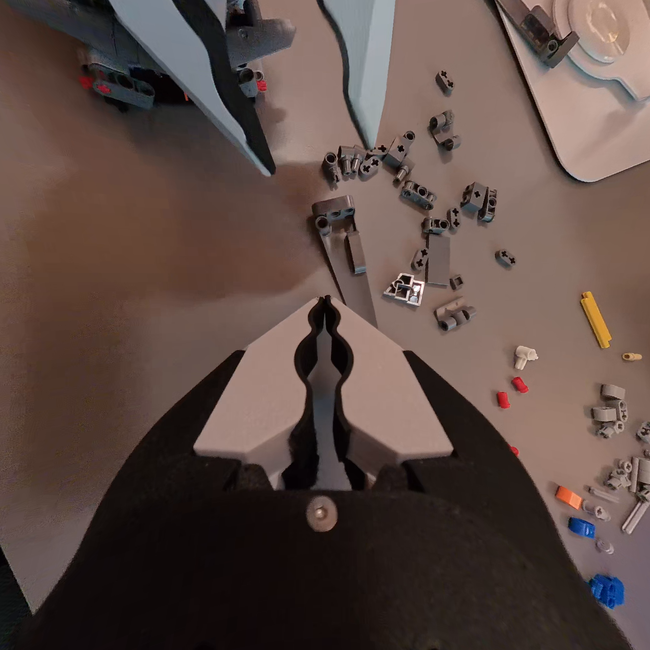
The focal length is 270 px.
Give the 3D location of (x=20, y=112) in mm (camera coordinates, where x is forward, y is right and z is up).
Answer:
(128, -143, 100)

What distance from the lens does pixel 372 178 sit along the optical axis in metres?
0.170

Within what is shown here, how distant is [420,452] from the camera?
64 mm

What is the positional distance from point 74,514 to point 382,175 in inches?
9.31

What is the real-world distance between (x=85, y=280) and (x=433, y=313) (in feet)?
0.618

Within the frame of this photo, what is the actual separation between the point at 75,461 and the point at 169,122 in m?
0.172

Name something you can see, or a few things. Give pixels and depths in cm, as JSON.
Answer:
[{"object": "long grey wedge panel", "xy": [355, 291], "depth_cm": 16.2}, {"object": "yellow bar", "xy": [594, 318], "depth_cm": 19.9}, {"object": "tabletop", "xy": [141, 246], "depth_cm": 13.6}, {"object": "partly built grey model", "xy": [123, 81], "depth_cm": 12.4}]

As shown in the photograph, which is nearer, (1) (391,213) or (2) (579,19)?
(1) (391,213)

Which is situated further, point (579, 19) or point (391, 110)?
point (579, 19)

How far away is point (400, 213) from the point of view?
0.568ft

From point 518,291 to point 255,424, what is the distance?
201 mm

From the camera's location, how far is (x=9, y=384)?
119 mm

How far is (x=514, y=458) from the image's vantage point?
0.205 ft

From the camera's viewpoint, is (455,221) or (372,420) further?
(455,221)

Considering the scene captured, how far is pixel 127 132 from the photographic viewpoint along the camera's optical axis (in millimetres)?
139

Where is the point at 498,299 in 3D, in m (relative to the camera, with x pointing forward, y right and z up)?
(0.186, 0.119, 0.018)

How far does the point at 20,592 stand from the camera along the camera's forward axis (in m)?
0.221

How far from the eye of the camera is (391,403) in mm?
76
